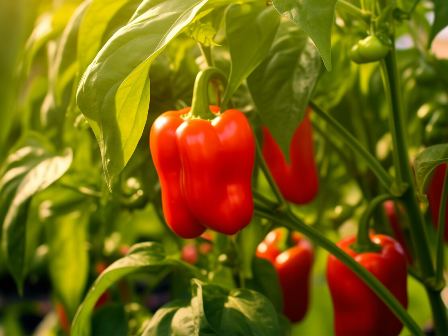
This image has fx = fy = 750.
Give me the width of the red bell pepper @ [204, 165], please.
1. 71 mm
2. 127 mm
1
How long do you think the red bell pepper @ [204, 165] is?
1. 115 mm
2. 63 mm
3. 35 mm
1
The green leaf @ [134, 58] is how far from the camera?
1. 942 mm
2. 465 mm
2
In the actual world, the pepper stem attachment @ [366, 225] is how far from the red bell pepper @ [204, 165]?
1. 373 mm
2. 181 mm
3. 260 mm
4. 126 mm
2
